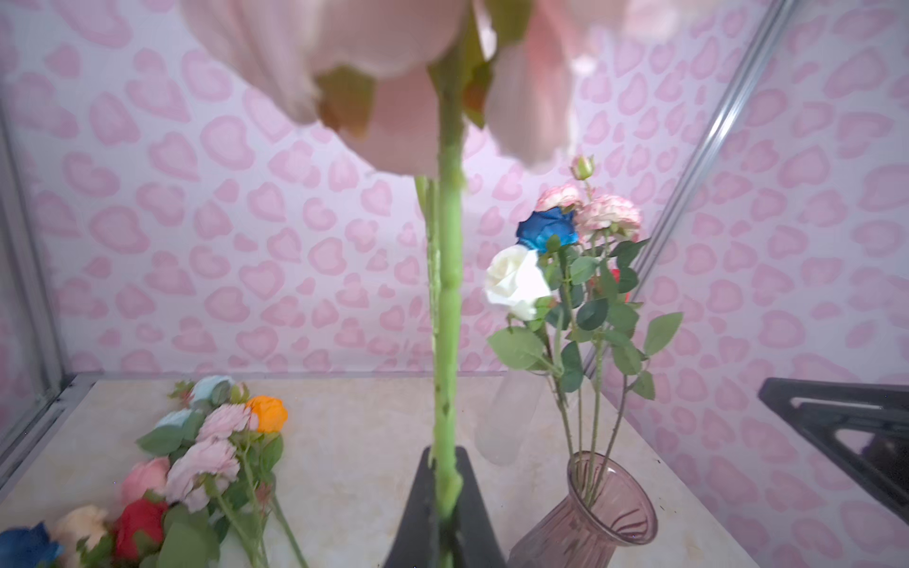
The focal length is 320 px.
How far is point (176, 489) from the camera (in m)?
0.38
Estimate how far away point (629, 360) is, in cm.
39.4
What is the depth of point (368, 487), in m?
0.50
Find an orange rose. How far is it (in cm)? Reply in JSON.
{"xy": [266, 407], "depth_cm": 51.8}
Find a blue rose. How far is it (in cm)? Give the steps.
Position in the image: (547, 223)
Opposite edges: (517, 236), (574, 225)
Size in pixels = sqrt((574 - 517)**2 + (236 - 225)**2) = 58 px
Physical size ~ 6.4 cm
Distance = focal length * physical size / size in pixels = 320 * 6.4 / 58 = 35.3 cm
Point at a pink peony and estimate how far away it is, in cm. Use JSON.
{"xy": [147, 476], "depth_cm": 38.8}
